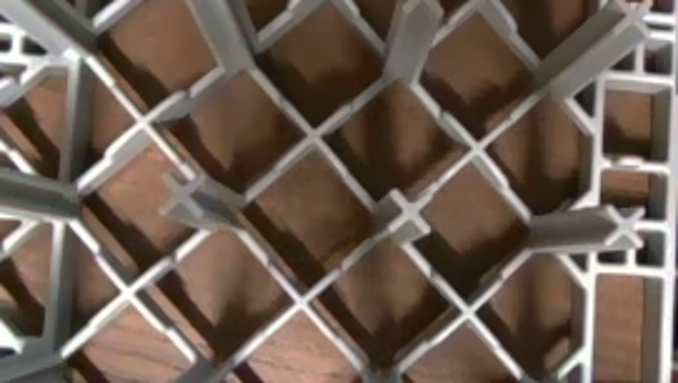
the point at column 506, row 194 camera distance = 27.2 centimetres.
d(the point at column 256, row 61, the point at column 11, row 86) = 7.7 centimetres.
distance between the point at column 376, row 209 and the point at column 506, row 194 = 4.4 centimetres.
